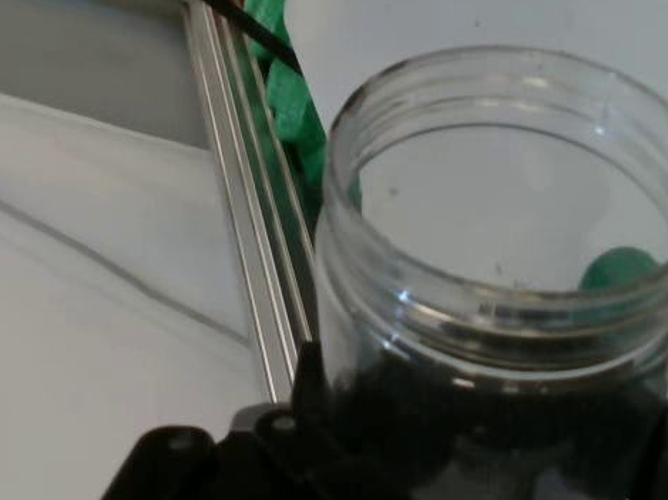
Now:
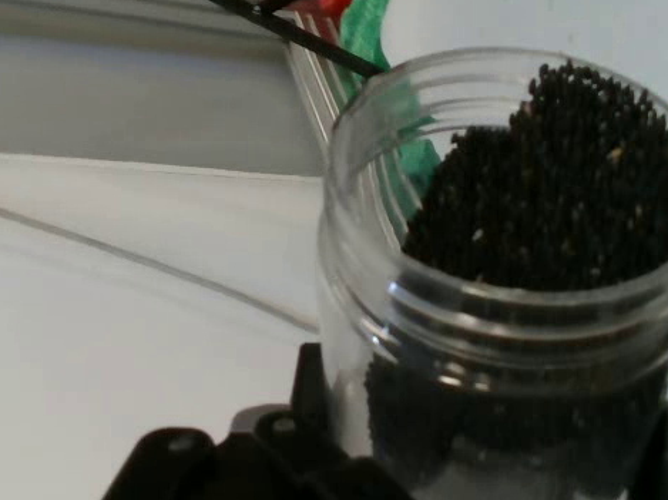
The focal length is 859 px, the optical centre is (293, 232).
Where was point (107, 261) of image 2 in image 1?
out of view
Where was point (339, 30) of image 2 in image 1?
[243, 1]
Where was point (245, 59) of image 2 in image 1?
[139, 13]
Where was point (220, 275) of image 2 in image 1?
[69, 228]
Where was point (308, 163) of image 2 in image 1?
[188, 131]
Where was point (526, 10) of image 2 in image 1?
out of view
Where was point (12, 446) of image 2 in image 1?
out of view
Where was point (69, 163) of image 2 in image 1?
out of view
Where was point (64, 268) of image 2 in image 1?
out of view
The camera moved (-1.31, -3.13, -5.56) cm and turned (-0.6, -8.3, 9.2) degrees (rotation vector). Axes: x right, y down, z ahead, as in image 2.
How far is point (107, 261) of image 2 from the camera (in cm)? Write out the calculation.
Same point in image 1: out of view, so can't triangulate
Estimated depth ≈ 82.5 cm
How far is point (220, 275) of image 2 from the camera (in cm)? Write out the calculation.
Same point in image 1: (69, 228)
Lens distortion: small
Corrected for the turn = (69, 228) rotated by (0.6, 8.3, -9.2) degrees = (199, 244)
Parallax in y = 244 - 275 = -31 px
Pixels from centre = 244 - 232 = 12 px
Depth = (focal length · move down - pixels from centre · move ahead) / parallax = (859 · (-3.13) - 12 · (-5.56)) / (-31) = (-2688.67 - (-66.72)) / (-31) = -2621.95 / (-31) = 84.6 cm
